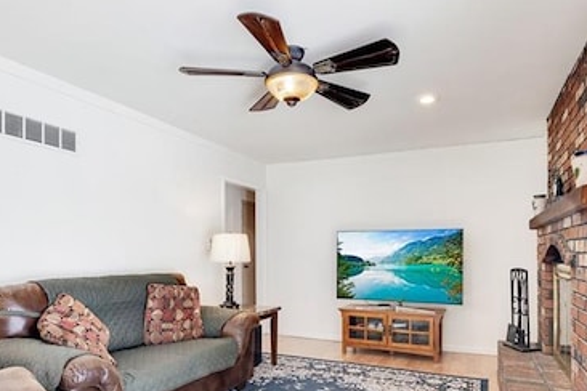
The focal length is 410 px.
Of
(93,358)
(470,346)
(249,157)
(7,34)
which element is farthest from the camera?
(249,157)

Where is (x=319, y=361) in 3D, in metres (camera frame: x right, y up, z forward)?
(0.27, -1.69, 3.99)

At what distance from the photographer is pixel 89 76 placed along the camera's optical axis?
2991 mm

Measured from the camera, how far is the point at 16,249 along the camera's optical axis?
2.70 metres

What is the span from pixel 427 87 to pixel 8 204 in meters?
2.91

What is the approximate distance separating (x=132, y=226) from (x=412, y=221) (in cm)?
300

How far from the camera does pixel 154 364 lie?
239 centimetres

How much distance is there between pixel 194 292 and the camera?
130 inches

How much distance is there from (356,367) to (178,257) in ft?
6.61

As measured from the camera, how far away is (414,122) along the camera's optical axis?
388cm

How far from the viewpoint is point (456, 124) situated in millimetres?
3908

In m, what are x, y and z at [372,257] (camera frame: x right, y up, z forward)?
(0.92, -0.74, 4.68)

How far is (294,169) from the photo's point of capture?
555 centimetres

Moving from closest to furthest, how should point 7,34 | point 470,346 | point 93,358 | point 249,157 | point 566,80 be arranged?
point 93,358 → point 7,34 → point 566,80 → point 470,346 → point 249,157

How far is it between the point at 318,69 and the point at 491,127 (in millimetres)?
2440

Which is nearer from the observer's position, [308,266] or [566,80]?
[566,80]

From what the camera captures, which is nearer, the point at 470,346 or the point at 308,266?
the point at 470,346

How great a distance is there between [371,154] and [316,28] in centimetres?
293

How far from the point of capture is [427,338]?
404cm

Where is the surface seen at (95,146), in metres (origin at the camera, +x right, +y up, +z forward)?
(-1.52, 0.35, 3.31)

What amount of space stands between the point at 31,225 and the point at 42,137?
0.61m

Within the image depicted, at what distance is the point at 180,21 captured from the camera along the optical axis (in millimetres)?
2269
